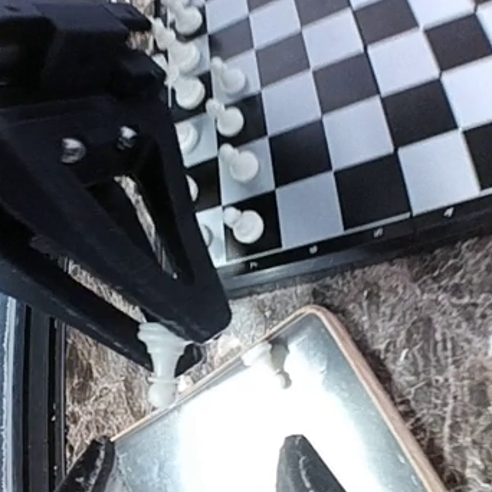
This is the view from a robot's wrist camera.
[request] how much up/down does the arm need to go, in the end effector's frame, to face the board @ x=448, y=88 straight on
a: 5 centimeters up
b: 5 centimeters down
[reply] a
[request] Tell me how much farther the gripper must advance to line up with the white pawn @ x=243, y=164.
a: 18 centimeters
b: 31 centimeters
c: 55 centimeters
d: 10 centimeters
[reply] a
[request] Give the lateral move that would center the gripper on the board @ x=448, y=88.
a: 12 centimeters right
b: 12 centimeters left
[reply] a
[request] From the tips of the fingers, how far forward along the approach axis is the board @ x=448, y=88?
a: 9 centimeters
b: 15 centimeters
c: 26 centimeters
d: 5 centimeters
[reply] b
[request] Can you confirm the white pawn @ x=243, y=164 lies to the right of the end effector?
a: Yes
b: No
[reply] a
